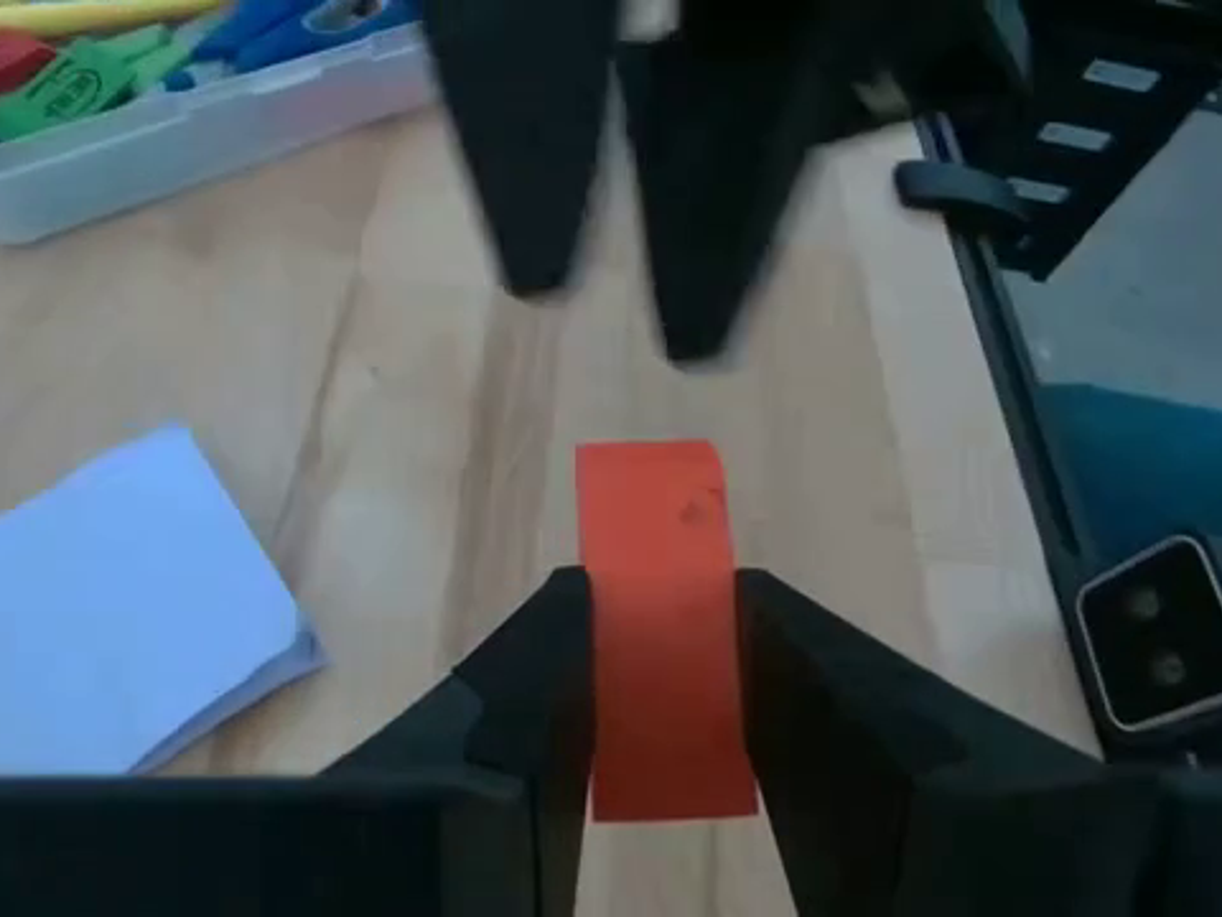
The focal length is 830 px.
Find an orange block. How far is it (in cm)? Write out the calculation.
Position in the image: (673, 773)
Opposite edges: (656, 443), (674, 817)
Size in pixels = √((674 - 656)² + (817 - 443)²) = 374 px
True size ≈ 4.7 cm
Distance from the camera = focal length · true size / size in pixels = 830 · 4.7 / 374 = 10.4 cm
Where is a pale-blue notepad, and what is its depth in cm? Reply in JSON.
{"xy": [103, 625], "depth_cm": 18.9}
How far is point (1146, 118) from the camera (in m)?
0.526
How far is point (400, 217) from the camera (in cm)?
29.6
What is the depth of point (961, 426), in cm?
28.5
